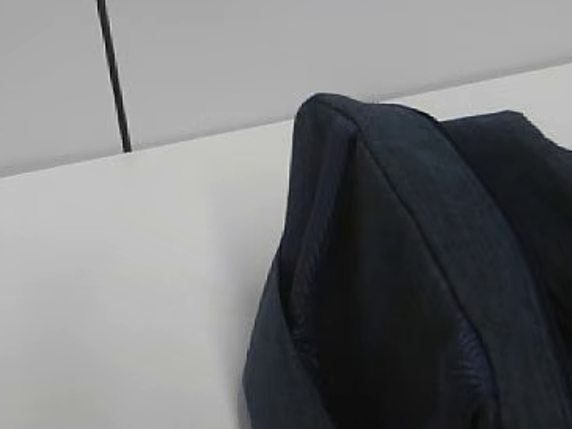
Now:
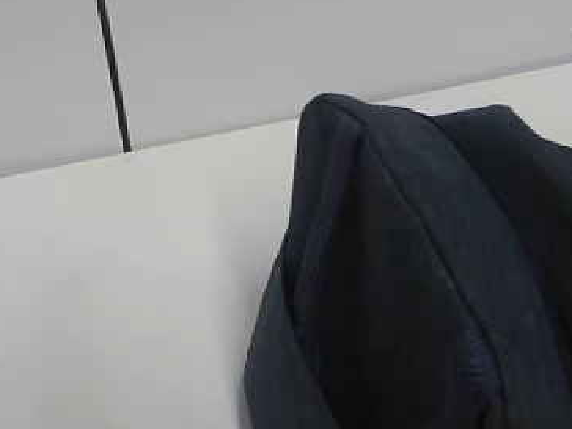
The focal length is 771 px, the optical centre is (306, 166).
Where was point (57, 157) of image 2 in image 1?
[56, 157]
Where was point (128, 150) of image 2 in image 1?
[127, 149]
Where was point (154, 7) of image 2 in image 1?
[153, 6]
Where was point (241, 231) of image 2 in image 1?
[240, 231]
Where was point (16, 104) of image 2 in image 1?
[15, 104]
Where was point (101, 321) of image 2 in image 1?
[100, 321]
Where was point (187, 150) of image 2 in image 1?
[187, 150]
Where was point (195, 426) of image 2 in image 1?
[194, 427]
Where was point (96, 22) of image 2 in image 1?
[95, 22]
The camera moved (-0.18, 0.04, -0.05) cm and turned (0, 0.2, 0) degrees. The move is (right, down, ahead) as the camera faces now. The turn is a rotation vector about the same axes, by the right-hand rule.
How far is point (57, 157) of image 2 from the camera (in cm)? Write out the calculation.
Same point in image 1: (56, 157)
Lens distortion: small
Without the rotation = (56, 157) rotated by (0, -0.2, 0) degrees = (53, 157)
Parallax in x = 53 - 57 = -4 px, too small to triangulate
Depth ~ 54.9 cm
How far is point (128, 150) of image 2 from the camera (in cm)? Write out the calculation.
Same point in image 1: (127, 149)
Lens distortion: small
Without the rotation = (127, 149) rotated by (0, -0.2, 0) degrees = (124, 149)
Parallax in x = 124 - 128 = -4 px, too small to triangulate
Depth ~ 57.1 cm
